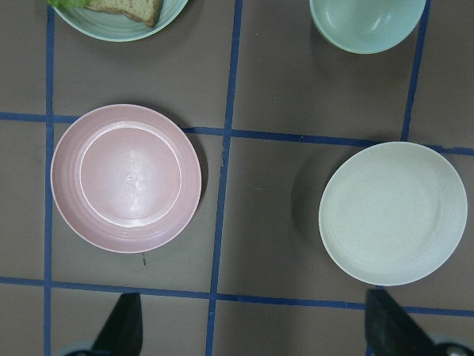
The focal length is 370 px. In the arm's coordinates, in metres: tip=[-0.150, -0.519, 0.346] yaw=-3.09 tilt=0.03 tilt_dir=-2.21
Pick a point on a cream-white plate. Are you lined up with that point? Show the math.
Cream-white plate: pixel (393, 212)
Going straight down, the gripper lands at: (229, 184)
Error right in the picture: about 0.228 m
Error up in the picture: about -0.043 m
Picture right, in the arm's axes = (cos(yaw), sin(yaw)) = (cos(-3.09), sin(-3.09)) = (-0.999, -0.052)
Picture up, in the arm's axes = (-sin(yaw), cos(yaw)) = (0.052, -0.999)
Move = error right * picture right + error up * picture up = 0.228 * (-0.999, -0.052) + (-0.043) * (0.052, -0.999) = (-0.230, 0.031) m
Target = tip + move = (-0.150, -0.519) + (-0.230, 0.031) = (-0.380, -0.488) m
Length of the move = sqrt((-0.230)^2 + 0.031^2) = 0.232 m
Lined up (within 0.02 m)? 0.232 >= 0.02, so no
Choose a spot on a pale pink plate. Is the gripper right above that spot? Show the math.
Pale pink plate: pixel (126, 178)
Going straight down, the gripper lands at: (229, 184)
Error right in the picture: about -0.143 m
Error up in the picture: about 0.012 m
Picture right, in the arm's axes = (cos(yaw), sin(yaw)) = (cos(-3.09), sin(-3.09)) = (-0.999, -0.052)
Picture up, in the arm's axes = (-sin(yaw), cos(yaw)) = (0.052, -0.999)
Move = error right * picture right + error up * picture up = -0.143 * (-0.999, -0.052) + 0.012 * (0.052, -0.999) = (0.143, -0.005) m
Target = tip + move = (-0.150, -0.519) + (0.143, -0.005) = (-0.007, -0.524) m
Length of the move = sqrt(0.143^2 + (-0.005)^2) = 0.143 m
Lined up (within 0.02 m)? 0.143 >= 0.02, so no
